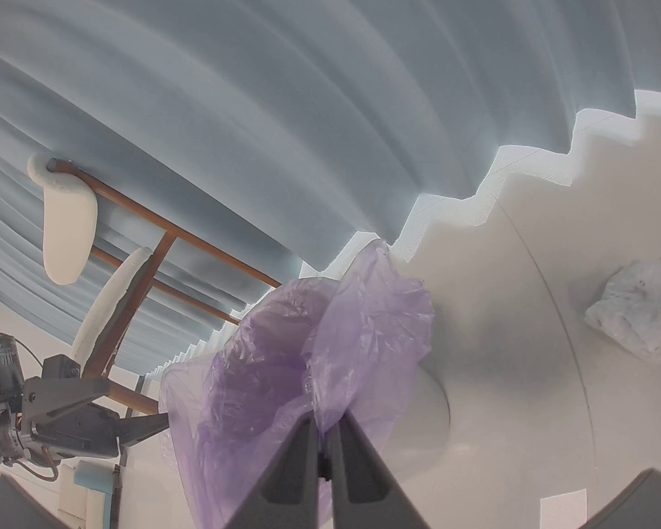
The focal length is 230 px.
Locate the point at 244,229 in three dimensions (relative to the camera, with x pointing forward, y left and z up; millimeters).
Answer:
(609, 228, 96)

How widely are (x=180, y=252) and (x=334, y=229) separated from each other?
47.1cm

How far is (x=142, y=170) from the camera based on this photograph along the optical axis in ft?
1.455

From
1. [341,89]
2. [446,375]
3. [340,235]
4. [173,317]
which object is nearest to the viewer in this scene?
[446,375]

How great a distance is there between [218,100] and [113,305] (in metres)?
0.401

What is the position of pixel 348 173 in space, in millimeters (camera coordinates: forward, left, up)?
(393, -30, 155)

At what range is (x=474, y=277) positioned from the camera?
1.153 feet

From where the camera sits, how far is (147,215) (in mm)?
471

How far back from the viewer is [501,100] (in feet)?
1.039

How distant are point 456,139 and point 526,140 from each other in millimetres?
174

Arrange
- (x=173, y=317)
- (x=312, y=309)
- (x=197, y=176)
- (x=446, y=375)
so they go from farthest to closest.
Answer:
(x=173, y=317) > (x=197, y=176) > (x=446, y=375) > (x=312, y=309)

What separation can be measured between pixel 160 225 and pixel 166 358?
1.374m

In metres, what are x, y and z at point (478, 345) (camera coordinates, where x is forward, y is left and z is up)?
(0.290, -0.213, -0.111)

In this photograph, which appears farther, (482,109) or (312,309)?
(482,109)

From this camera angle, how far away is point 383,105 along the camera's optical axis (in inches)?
13.16

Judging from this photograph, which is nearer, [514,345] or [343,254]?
[514,345]

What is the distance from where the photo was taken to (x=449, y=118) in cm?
30.9

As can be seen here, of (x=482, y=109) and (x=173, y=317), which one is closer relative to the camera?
(x=482, y=109)

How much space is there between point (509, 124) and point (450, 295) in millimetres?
344

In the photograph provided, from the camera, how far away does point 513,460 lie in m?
0.173

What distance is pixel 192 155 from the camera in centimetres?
40.1

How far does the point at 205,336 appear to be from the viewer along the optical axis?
974mm

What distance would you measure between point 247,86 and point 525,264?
0.477 meters
